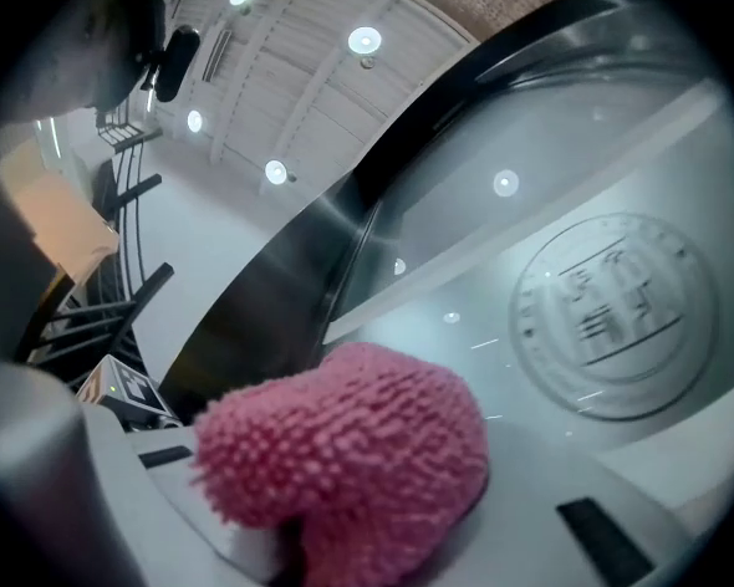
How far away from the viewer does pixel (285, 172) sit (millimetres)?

About 3358 millimeters.

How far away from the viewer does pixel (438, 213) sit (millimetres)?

About 280 millimeters.

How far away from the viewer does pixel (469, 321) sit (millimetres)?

About 132 millimeters.

